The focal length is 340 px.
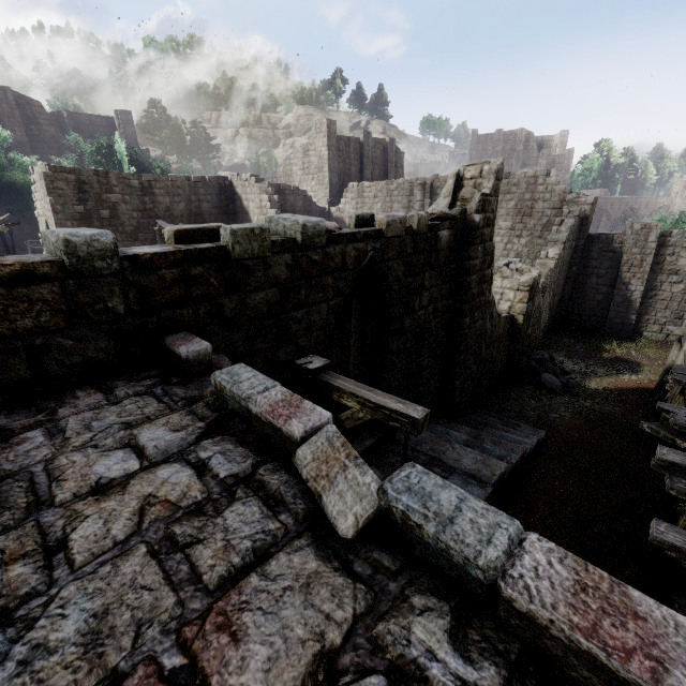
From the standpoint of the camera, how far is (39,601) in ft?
4.45

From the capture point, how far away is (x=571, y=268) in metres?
19.7

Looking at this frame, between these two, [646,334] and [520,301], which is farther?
[646,334]

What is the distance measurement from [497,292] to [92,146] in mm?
33817

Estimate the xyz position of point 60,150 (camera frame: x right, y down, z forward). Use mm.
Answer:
(-27096, -18458, 32906)

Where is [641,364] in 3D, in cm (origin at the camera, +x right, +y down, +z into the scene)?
(1397, 103, 1605)

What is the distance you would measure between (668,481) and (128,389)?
26.4 ft

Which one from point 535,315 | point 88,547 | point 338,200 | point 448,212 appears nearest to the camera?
point 88,547

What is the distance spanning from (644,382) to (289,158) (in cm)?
3175

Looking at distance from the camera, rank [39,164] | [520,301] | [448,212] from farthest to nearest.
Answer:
[39,164], [520,301], [448,212]

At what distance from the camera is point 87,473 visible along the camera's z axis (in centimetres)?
202

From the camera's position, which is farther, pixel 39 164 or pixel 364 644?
pixel 39 164

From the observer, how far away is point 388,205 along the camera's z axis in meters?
26.7

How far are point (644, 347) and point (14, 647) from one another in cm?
2444

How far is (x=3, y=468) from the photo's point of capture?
80.9 inches

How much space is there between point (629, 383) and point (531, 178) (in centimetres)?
1271

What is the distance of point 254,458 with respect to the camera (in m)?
2.13

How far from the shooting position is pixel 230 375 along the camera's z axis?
2600 mm

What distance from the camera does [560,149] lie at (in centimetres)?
7450

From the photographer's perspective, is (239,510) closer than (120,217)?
Yes

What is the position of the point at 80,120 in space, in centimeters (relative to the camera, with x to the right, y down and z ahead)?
(-3044, -2584, 3984)

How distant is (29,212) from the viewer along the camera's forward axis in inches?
1025

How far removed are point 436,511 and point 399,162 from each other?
139 ft
